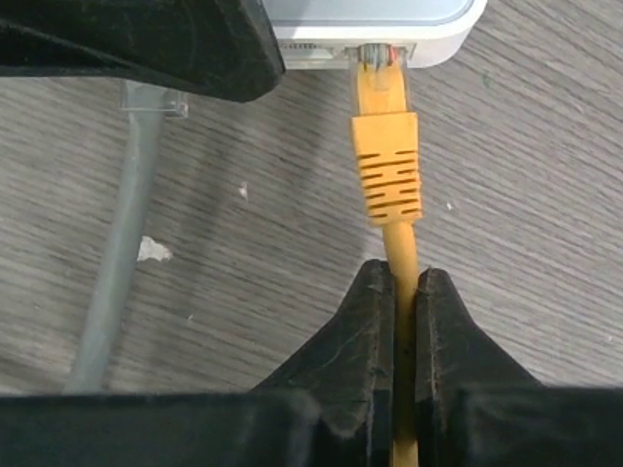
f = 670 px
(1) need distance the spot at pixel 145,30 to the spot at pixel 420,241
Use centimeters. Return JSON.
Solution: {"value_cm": 9.8}
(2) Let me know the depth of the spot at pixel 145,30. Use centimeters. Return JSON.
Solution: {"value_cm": 11.1}
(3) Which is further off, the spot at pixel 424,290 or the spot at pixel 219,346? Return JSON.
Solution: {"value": "spot at pixel 219,346"}
